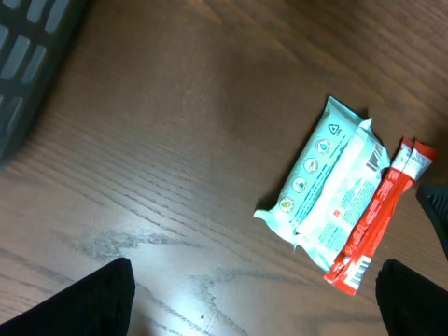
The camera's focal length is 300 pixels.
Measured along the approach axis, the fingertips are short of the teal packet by 6.0 in.
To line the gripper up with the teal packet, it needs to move 2.7 in right.
